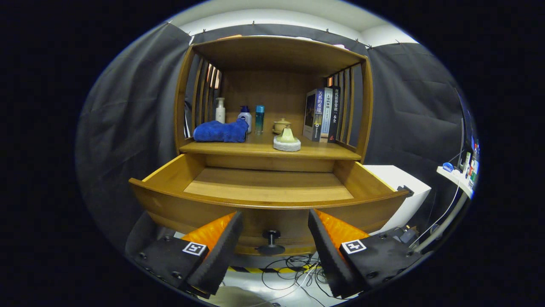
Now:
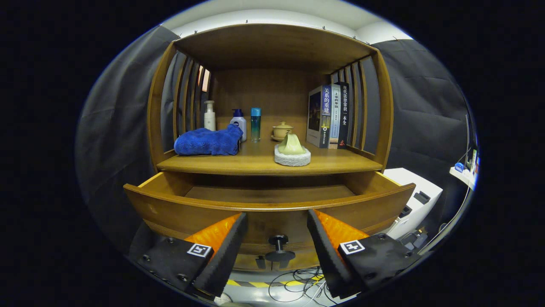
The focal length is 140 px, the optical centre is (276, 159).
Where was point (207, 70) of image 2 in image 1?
[218, 71]
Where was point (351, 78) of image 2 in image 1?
[343, 82]
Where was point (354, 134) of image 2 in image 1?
[341, 131]
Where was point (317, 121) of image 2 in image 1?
[311, 119]
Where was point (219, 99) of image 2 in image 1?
[228, 96]
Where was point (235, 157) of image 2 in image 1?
[243, 144]
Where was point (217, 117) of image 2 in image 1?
[226, 112]
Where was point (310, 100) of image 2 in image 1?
[307, 100]
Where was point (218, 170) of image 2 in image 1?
[231, 152]
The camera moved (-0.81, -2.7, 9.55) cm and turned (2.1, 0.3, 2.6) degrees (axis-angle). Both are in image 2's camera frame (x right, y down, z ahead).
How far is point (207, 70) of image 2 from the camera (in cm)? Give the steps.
Same point in image 1: (218, 71)
Lens distortion: too large to triangulate
Depth by eye ≈ 42.3 cm
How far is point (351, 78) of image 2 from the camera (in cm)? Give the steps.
Same point in image 1: (343, 82)
Lens distortion: too large to triangulate
Depth by eye ≈ 35.2 cm
